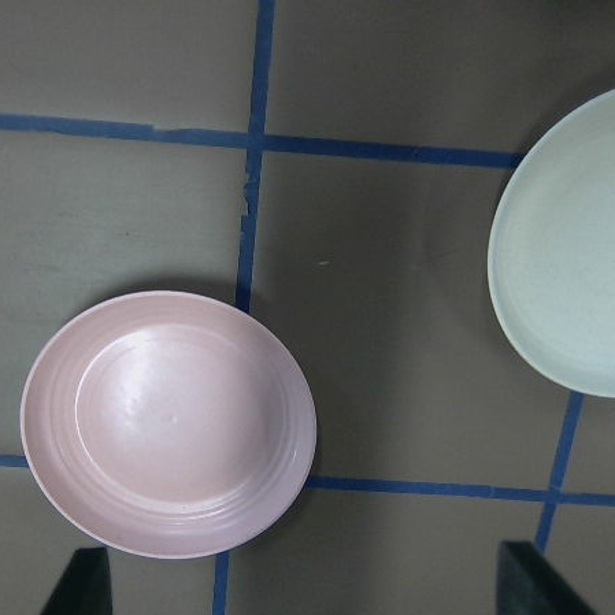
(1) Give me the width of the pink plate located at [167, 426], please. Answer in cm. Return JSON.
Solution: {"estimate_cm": 20.3}
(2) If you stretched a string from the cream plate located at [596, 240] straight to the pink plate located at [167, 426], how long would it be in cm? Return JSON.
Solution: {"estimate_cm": 31.6}
